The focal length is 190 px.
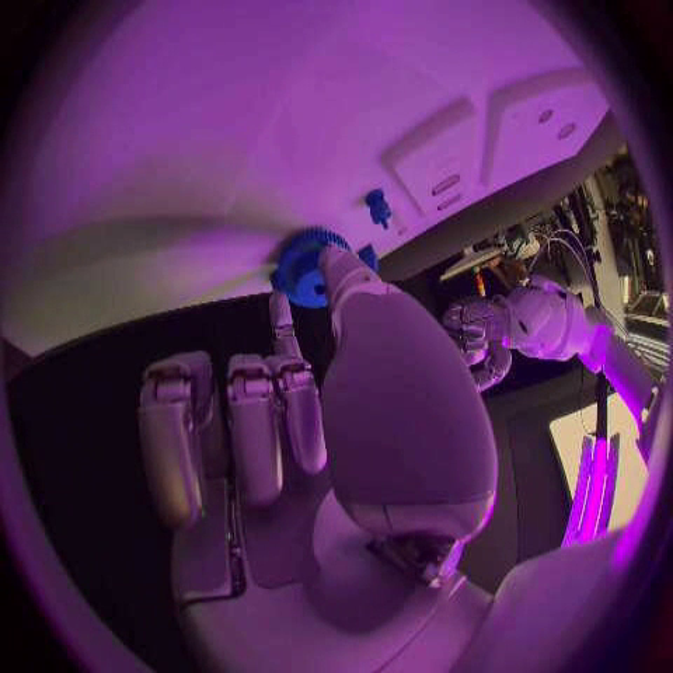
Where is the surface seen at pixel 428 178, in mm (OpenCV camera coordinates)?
(61, -81, 95)

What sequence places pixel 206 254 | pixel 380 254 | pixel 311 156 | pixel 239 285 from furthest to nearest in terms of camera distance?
1. pixel 380 254
2. pixel 239 285
3. pixel 206 254
4. pixel 311 156

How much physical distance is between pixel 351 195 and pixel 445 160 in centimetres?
6.1

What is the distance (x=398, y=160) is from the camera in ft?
0.25

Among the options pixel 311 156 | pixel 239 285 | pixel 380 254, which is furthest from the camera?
pixel 380 254

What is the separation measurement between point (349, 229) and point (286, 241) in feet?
0.18

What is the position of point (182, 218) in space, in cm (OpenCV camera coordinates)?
(-6.3, -4.0, 5.9)

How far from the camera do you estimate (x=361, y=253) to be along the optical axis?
0.20m

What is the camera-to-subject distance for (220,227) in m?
0.08

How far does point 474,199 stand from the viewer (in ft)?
0.50

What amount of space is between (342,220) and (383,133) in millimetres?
68

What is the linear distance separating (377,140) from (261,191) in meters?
0.06

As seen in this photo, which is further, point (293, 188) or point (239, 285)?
point (239, 285)

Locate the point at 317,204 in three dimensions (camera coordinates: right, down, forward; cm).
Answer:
(-0.8, -6.2, 10.0)

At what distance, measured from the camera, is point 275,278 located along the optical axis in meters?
0.16

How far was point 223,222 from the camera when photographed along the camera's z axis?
0.08 meters

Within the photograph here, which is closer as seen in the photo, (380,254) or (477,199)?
(477,199)

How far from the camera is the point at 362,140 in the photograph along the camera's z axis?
0.216 feet

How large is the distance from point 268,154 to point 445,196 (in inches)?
5.50

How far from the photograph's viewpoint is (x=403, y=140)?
0.228 ft

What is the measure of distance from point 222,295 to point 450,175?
0.20m

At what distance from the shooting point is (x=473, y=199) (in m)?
0.15

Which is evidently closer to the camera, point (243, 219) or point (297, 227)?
point (243, 219)
